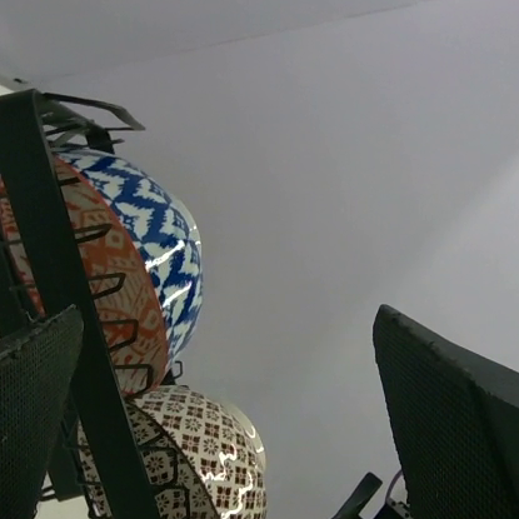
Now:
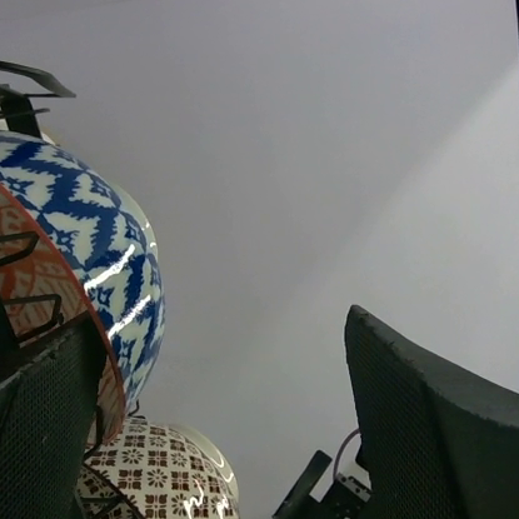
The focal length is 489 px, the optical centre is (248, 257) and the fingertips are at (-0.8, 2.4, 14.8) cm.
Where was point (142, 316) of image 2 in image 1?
[183, 284]
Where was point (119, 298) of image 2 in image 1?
[165, 267]
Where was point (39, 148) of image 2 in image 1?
[114, 160]
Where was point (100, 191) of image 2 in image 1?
[156, 192]
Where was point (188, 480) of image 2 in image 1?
[218, 431]
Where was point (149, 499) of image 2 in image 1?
[185, 437]
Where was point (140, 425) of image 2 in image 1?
[183, 390]
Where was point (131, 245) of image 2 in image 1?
[177, 232]
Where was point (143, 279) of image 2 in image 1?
[184, 257]
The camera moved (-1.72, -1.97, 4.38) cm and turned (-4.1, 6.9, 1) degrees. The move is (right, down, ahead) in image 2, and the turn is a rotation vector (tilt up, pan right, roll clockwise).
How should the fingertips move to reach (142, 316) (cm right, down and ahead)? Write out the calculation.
Match in image 1: (183, 284)
Lens distortion: small
Without the rotation = (183, 284) rotated by (4.1, -6.9, -1) degrees = (122, 251)
Parallax in y = 251 - 316 = -65 px
Pixels from centre = 251 - 257 = -6 px
Depth = (focal length * move down - pixels from centre * move ahead) / parallax = (489 * (-1.97) - (-6) * 4.38) / (-65) = (-963.33 - (-26.28)) / (-65) = -937.05 / (-65) = 14.4 cm
Right of the camera = (x - centre x) * depth / focal length = (142 - 248) * 14.4 / 489 = -3.1 cm
Down from the camera = (y - centre y) * depth / focal length = (316 - 257) * 14.4 / 489 = 1.7 cm
From the fingertips = (right, down, depth) - fingertips = (-3.1, 1.7, 14.4) - (-0.8, 2.4, 14.8) = (-2.3, -0.7, -0.4) cm
Is that point where the fingertips would close? maybe
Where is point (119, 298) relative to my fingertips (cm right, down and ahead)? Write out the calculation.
Match in image 1: (165, 267)
Lens distortion: small
Without the rotation = (165, 267) rotated by (4.1, -6.9, -1) degrees = (103, 234)
Parallax in y = 234 - 298 = -64 px
Pixels from centre = 234 - 257 = -23 px
Depth = (focal length * move down - pixels from centre * move ahead) / parallax = (489 * (-1.97) - (-23) * 4.38) / (-64) = (-963.33 - (-100.74)) / (-64) = -862.59 / (-64) = 13.5 cm
Right of the camera = (x - centre x) * depth / focal length = (119 - 248) * 13.5 / 489 = -3.6 cm
Down from the camera = (y - centre y) * depth / focal length = (298 - 257) * 13.5 / 489 = 1.1 cm
From the fingertips = (right, down, depth) - fingertips = (-3.6, 1.1, 13.5) - (-0.8, 2.4, 14.8) = (-2.8, -1.3, -1.3) cm
Is that point where the fingertips would close? no
